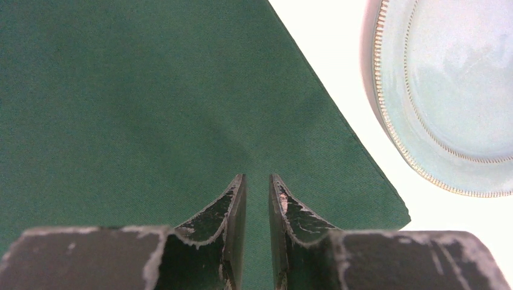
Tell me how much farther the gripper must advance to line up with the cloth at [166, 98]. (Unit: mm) 44 millimetres.
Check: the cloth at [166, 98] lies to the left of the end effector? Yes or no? Yes.
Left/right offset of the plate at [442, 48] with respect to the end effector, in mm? Right: 128 millimetres.
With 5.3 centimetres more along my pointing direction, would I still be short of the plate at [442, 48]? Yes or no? Yes.
